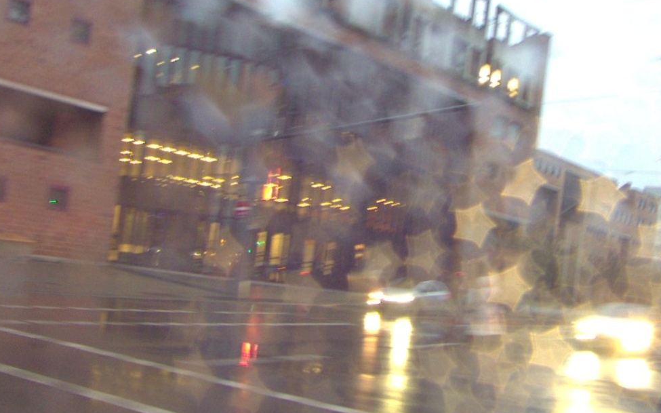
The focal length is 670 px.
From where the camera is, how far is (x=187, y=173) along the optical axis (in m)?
30.0

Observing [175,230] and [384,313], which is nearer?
[384,313]

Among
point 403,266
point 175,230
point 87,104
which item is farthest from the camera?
point 403,266

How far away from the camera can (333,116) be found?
3301 cm

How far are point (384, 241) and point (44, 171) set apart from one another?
17.1 m

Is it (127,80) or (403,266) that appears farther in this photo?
(403,266)

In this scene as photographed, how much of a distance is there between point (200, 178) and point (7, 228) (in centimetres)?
816

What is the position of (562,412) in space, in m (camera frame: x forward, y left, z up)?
(8.46, -3.00, -2.56)

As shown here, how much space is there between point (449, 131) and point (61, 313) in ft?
79.1

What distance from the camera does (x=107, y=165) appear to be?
28.5 metres

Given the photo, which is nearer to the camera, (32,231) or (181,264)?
(32,231)

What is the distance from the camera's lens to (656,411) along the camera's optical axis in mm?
9938

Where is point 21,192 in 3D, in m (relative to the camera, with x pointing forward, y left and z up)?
(26.29, 12.06, 0.50)

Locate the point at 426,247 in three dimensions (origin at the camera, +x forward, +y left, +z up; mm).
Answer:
(38627, -5562, -2299)

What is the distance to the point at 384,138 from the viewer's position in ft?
116

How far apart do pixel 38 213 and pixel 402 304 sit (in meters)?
14.8

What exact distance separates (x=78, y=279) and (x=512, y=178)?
1361 inches

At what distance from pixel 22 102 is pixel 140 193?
19.1 feet

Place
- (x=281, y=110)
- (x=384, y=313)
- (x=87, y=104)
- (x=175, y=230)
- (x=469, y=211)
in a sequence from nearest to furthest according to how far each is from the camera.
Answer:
(x=384, y=313), (x=87, y=104), (x=175, y=230), (x=281, y=110), (x=469, y=211)

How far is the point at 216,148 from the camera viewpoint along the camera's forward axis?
36.2 meters

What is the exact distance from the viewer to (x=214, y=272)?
3023cm

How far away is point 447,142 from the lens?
4062cm

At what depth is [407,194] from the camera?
36.8 metres
